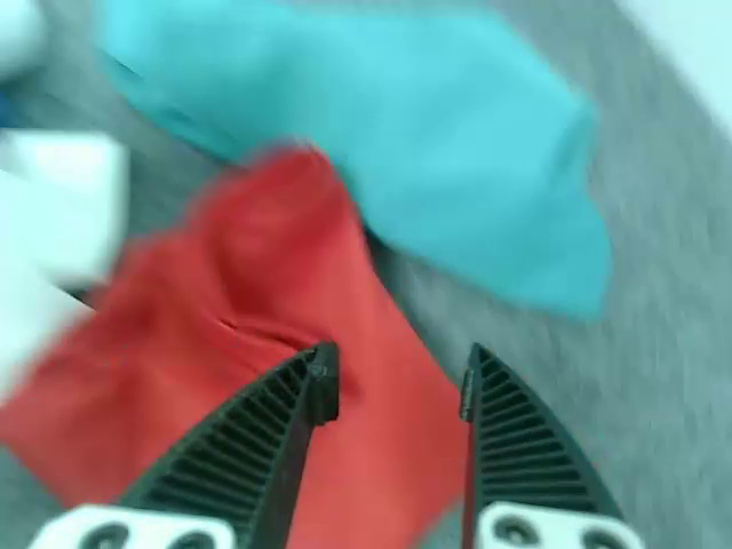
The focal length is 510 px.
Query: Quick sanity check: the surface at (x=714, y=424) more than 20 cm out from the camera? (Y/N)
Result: Y
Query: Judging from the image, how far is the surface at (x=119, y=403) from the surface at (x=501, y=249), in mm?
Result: My estimate is 161 mm.
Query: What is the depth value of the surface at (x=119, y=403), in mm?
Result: Approximately 190 mm.
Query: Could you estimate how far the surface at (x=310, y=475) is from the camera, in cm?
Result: Depth: 21.0 cm.
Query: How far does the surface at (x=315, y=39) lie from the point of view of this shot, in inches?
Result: About 7.8 in.
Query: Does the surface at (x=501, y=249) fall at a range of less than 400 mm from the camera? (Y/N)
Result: Y
